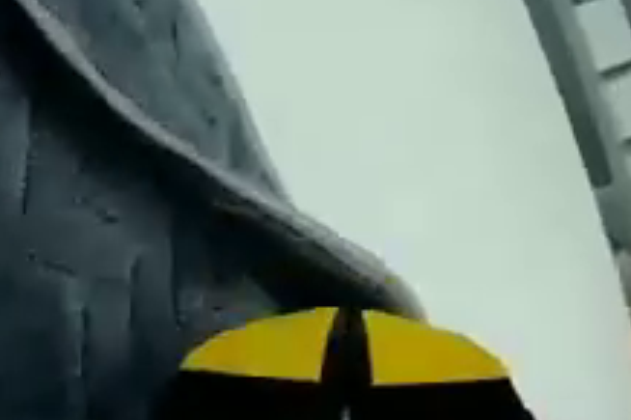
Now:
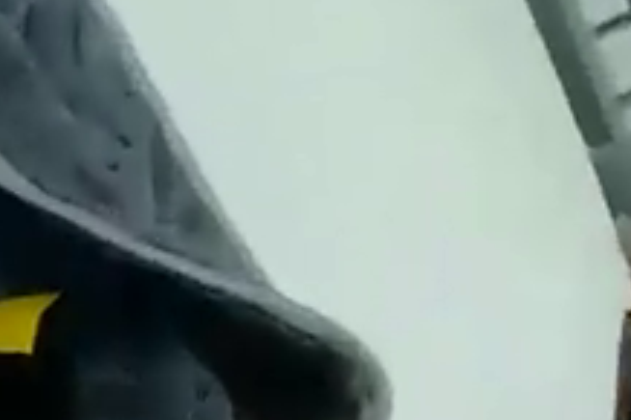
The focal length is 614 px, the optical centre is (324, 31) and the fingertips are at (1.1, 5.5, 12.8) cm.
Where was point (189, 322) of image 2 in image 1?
[260, 263]
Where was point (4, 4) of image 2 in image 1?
out of view
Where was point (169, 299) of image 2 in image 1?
[246, 241]
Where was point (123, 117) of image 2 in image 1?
[210, 100]
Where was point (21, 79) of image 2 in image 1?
[140, 51]
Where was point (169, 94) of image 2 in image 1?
[243, 87]
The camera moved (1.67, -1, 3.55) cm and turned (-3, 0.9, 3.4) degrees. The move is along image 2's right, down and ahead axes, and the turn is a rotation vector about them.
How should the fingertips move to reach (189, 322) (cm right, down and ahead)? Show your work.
In image 1: (260, 263)
Lens distortion: too large to triangulate
Depth: about 13.5 cm
Right of the camera: about -3.3 cm
Down from the camera: about 7.1 cm
From the fingertips = (right, down, depth) - fingertips = (-3.3, 7.1, 13.5) - (1.1, 5.5, 12.8) = (-4.4, 1.6, 0.7) cm
Between the fingers? maybe
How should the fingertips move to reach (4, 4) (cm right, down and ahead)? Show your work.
In image 1: out of view, so can't triangulate
Depth: about 13.7 cm
Right of the camera: about -7.9 cm
Down from the camera: about -0.7 cm
From the fingertips = (right, down, depth) - fingertips = (-7.9, -0.7, 13.7) - (1.1, 5.5, 12.8) = (-9.0, -6.2, 0.9) cm
Between the fingers? no
